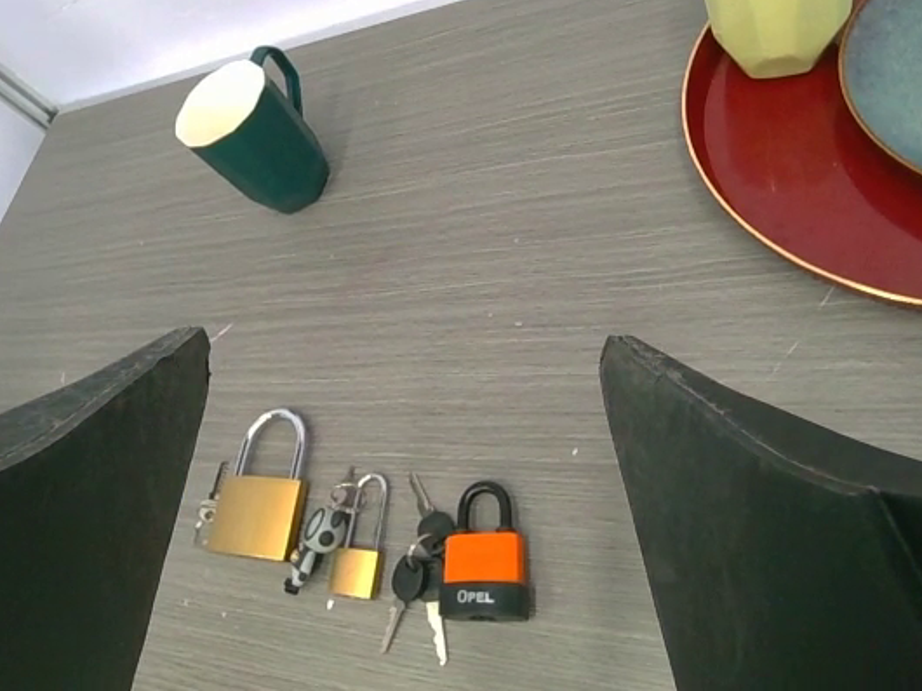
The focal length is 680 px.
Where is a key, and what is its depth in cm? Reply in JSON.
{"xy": [407, 578], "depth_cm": 38.2}
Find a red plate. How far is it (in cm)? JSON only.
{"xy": [787, 161], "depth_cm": 40.1}
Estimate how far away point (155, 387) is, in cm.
12.1
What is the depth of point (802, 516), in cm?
7.4
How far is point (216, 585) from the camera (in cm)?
44.6
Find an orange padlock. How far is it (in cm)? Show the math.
Pixel: (486, 587)
Opposite edges: (484, 481), (484, 620)
Size in pixels = 620 - 481 = 139 px
Physical size ≈ 7.3 cm
Depth = focal length × physical size / size in pixels = 680 × 7.3 / 139 = 35.7 cm
